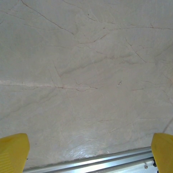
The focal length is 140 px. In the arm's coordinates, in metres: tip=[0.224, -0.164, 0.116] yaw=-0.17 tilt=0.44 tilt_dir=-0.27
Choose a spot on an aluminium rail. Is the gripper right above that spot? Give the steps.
Aluminium rail: at (94, 164)
Going straight down, the gripper lands at: (54, 80)
Error right in the picture ≈ 0.061 m
Error up in the picture ≈ -0.215 m
Picture right, in the arm's axes = (cos(yaw), sin(yaw)) = (cos(-0.17), sin(-0.17)) = (0.986, -0.169)
Picture up, in the arm's axes = (-sin(yaw), cos(yaw)) = (0.169, 0.986)
Move = error right × picture right + error up × picture up = 0.061 × (0.986, -0.169) + (-0.215) × (0.169, 0.986) = (0.024, -0.222) m
Target = tip + move = (0.224, -0.164) + (0.024, -0.222) = (0.248, -0.386) m
Length of the move = √(0.024² + (-0.222)²) = 0.223 m
Lined up (within 0.02 m)? 0.223 ≥ 0.02, so no
